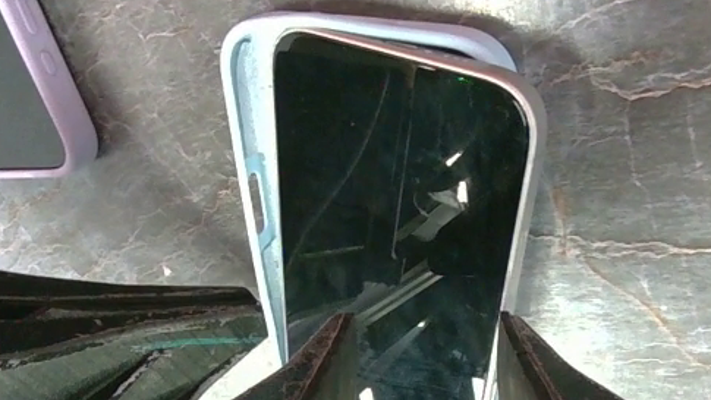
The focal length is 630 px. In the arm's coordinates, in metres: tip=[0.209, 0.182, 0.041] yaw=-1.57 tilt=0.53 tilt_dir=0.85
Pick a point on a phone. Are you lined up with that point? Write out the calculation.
Phone: pixel (398, 194)
Where the gripper would land: (452, 294)
Gap right in the picture ≈ -0.015 m
Gap up in the picture ≈ 0.025 m
Picture right, in the arm's axes = (cos(yaw), sin(yaw)) = (cos(-1.57), sin(-1.57)) = (0.001, -1.000)
Picture up, in the arm's axes = (-sin(yaw), cos(yaw)) = (1.000, 0.001)
Move = gap right · picture right + gap up · picture up = -0.015 · (0.001, -1.000) + 0.025 · (1.000, 0.001) = (0.025, 0.015) m
Goal = tip + move = (0.209, 0.182) + (0.025, 0.015) = (0.234, 0.197) m
Distance to move = √(0.025² + 0.015²) = 0.029 m
Lined up (within 0.02 m)? 0.029 ≥ 0.02, so no
